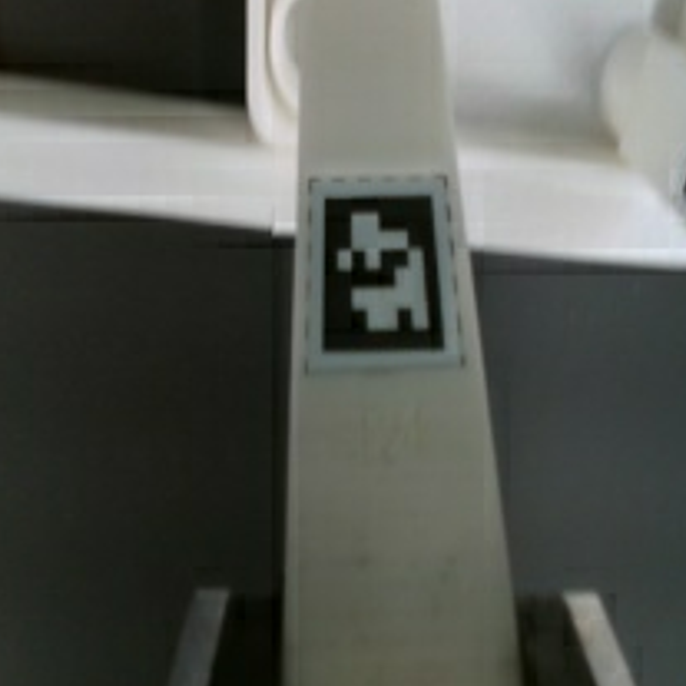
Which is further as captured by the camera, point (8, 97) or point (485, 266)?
point (485, 266)

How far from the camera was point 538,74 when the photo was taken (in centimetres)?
25.4

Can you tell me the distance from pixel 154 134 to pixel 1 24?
0.071m

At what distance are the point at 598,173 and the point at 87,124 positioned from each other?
23.0cm

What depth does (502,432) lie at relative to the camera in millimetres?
320

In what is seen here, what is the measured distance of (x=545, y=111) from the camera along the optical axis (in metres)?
0.260

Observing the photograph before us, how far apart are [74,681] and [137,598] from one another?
0.195ft

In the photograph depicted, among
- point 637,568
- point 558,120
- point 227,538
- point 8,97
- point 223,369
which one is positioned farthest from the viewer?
point 637,568

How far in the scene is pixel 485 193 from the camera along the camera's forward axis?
245mm

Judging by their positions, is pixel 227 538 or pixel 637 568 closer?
pixel 227 538

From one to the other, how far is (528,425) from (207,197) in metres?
0.206

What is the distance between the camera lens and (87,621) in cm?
33.1

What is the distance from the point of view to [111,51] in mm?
235

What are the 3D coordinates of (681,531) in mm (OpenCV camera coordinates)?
(236, 74, 360)

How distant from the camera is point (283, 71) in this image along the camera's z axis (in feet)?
0.705

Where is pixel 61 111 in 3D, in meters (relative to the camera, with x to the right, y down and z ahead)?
(-0.116, -0.054, 0.220)

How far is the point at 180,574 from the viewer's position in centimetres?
32.6

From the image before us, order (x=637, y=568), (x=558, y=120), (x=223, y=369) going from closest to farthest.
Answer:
1. (x=558, y=120)
2. (x=223, y=369)
3. (x=637, y=568)

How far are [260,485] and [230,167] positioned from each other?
0.407ft

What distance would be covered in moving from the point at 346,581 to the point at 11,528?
30.0cm

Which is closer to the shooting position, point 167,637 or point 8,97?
point 8,97

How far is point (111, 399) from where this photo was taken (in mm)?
287

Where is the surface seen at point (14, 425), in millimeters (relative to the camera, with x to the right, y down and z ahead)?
(-175, 25, 286)
